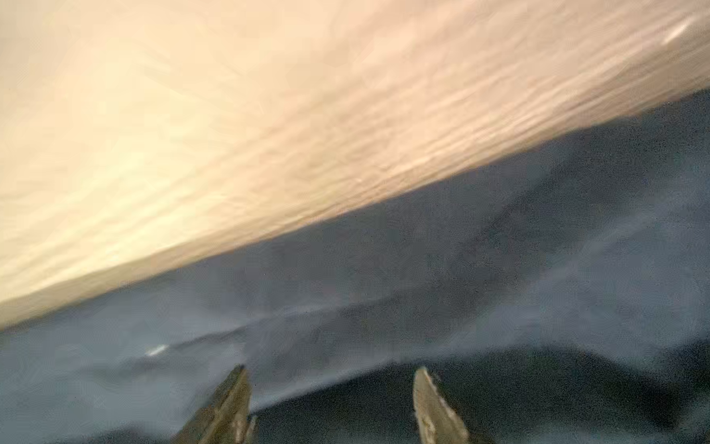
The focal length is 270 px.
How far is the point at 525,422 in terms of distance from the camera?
111mm

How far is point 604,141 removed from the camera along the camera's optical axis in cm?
9.6

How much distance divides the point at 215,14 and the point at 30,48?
0.260ft

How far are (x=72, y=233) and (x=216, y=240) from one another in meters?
0.07

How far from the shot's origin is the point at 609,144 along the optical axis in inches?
3.80

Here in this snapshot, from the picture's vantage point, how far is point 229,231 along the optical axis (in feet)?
0.35

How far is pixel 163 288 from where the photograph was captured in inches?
4.41

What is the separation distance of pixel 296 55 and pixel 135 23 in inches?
2.48

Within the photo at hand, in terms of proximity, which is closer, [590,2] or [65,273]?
[590,2]

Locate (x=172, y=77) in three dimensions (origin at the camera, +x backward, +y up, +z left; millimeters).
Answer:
(-99, 51, 70)

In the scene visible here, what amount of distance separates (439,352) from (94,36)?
0.18 meters

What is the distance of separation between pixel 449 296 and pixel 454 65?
7.8 centimetres

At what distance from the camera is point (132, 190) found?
4.18 inches

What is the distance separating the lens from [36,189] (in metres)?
0.11

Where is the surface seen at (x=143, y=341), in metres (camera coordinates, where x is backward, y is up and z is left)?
(-0.116, -0.051, 0.097)

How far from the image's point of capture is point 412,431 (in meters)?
0.12

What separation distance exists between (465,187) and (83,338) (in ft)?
0.59

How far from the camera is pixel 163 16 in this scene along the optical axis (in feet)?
0.32

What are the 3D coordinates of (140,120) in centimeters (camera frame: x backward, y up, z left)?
(-10.2, 3.8, 8.6)
